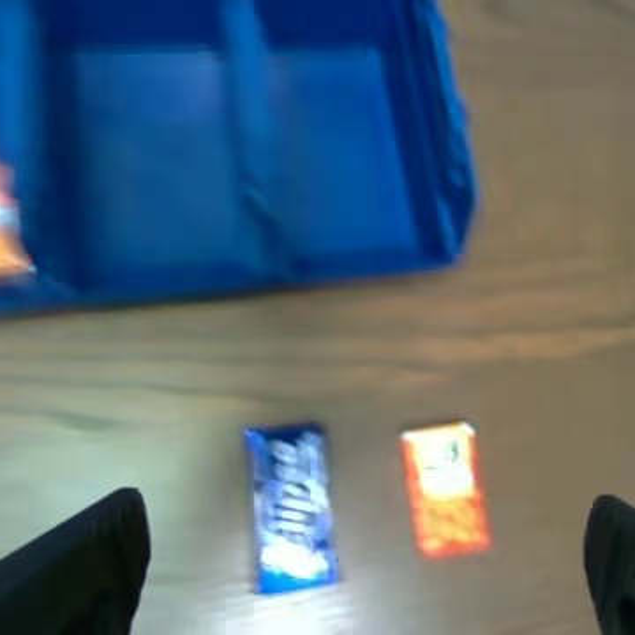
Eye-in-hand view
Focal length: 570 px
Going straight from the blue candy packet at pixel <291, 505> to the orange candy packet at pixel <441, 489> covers 7.6 cm.
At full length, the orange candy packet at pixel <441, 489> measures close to 6.4 cm.
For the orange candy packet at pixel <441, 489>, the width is 3.7 cm.
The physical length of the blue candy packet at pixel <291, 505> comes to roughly 7.5 cm.
